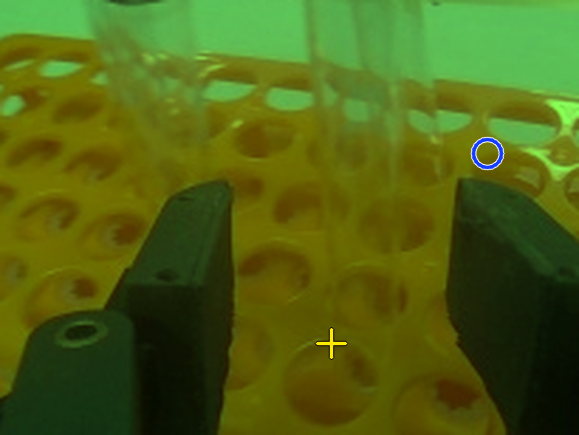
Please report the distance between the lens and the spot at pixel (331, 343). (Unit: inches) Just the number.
5
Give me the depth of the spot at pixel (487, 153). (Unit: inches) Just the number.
6
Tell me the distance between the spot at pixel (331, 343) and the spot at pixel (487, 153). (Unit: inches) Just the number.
3
